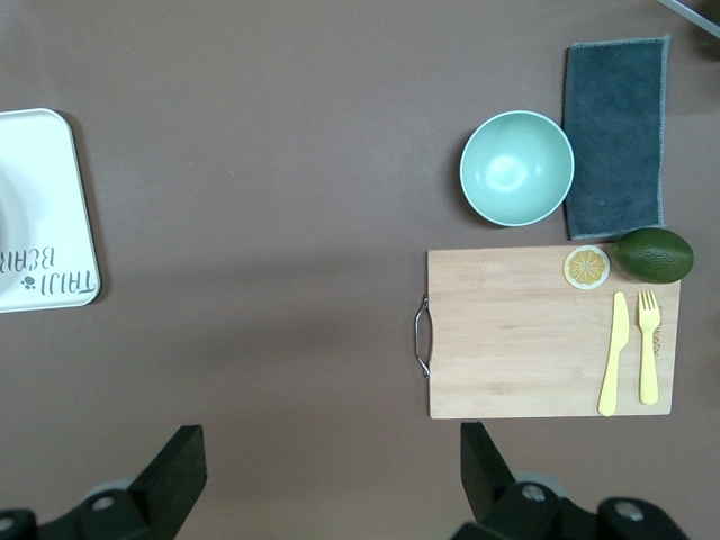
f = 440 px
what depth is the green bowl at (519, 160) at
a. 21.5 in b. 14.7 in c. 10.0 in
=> a
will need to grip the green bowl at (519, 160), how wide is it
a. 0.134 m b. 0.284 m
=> a
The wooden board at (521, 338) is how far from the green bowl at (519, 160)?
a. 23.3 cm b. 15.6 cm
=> a
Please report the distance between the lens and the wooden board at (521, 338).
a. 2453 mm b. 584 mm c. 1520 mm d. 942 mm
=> b
